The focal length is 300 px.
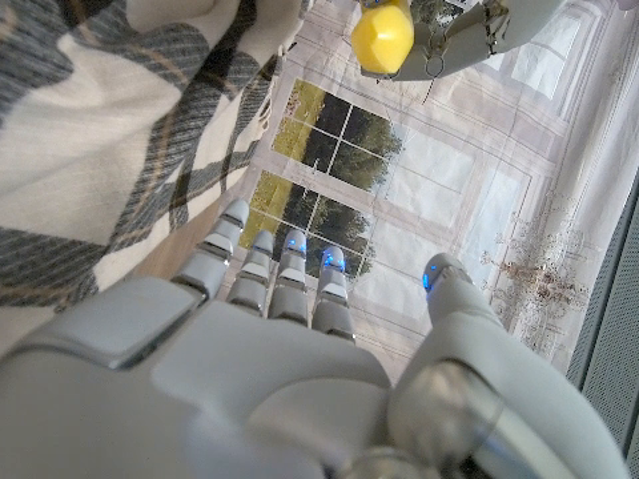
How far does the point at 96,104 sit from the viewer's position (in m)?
0.154

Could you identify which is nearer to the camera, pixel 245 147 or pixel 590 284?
pixel 245 147

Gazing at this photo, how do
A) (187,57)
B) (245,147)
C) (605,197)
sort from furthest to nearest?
(605,197), (245,147), (187,57)

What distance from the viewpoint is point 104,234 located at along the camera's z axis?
0.645ft

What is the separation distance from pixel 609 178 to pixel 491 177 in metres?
0.298

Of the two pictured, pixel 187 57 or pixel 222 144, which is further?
pixel 222 144

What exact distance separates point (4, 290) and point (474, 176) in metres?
0.722

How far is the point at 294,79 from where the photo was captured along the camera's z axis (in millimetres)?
621

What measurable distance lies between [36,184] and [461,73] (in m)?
0.738

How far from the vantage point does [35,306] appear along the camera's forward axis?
17.5 centimetres

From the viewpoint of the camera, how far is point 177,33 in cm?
18.7

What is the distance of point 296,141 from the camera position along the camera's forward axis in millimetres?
619

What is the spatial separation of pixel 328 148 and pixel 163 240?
37.9cm

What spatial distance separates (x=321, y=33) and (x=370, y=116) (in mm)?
187

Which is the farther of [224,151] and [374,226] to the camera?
[374,226]

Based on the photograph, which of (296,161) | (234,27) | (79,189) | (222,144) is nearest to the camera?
(79,189)

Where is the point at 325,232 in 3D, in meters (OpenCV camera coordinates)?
(0.013, -0.013, 0.616)

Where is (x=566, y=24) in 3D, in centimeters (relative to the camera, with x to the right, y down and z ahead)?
(55.4, -44.4, 67.7)

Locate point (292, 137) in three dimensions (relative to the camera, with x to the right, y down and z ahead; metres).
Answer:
(-0.056, -0.194, 0.618)

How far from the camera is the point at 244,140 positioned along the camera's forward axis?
528 mm

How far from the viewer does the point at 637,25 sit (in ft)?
2.298

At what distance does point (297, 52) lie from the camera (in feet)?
2.045

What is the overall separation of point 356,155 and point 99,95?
1.691 feet
